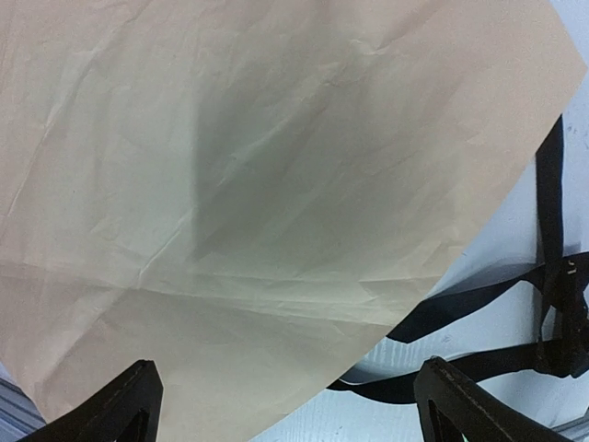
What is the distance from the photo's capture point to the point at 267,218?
0.190m

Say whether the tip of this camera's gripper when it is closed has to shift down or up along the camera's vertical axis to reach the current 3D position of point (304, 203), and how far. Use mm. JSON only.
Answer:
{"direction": "up", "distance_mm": 62}

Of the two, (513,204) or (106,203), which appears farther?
(106,203)

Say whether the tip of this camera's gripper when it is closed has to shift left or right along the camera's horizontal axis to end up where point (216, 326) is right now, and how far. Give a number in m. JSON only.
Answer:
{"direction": "left", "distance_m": 0.051}

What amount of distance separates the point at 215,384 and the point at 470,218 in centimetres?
21.4

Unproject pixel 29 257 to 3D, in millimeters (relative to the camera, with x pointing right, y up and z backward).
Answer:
(-223, -31, -211)

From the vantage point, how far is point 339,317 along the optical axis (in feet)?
0.645

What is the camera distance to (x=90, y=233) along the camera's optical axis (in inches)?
7.92

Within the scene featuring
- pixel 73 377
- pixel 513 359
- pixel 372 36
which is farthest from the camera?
pixel 73 377

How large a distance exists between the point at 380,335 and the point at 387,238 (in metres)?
0.066

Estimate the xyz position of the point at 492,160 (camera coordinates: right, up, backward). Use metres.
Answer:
(0.132, 0.039, -0.173)

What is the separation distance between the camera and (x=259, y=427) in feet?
0.713

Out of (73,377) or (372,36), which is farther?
(73,377)

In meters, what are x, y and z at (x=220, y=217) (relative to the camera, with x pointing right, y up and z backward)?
(-0.041, 0.002, -0.192)

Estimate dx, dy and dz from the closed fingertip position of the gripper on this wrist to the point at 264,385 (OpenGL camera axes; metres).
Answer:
(-0.019, -0.068, -0.116)

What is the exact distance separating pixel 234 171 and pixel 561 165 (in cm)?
22.9

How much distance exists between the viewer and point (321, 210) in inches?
7.34

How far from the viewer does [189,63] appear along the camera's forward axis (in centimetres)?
17.8

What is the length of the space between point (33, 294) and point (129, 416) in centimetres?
23.3

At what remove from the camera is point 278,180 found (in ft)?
0.609

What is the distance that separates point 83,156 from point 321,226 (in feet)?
0.573

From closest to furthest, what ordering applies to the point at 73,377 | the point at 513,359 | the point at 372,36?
the point at 372,36, the point at 513,359, the point at 73,377

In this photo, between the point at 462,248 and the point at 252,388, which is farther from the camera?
the point at 252,388

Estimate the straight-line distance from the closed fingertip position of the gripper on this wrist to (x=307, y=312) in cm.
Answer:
10.4

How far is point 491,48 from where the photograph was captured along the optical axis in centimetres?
16.0

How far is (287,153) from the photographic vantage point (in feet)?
0.599

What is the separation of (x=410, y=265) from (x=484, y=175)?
0.076 meters
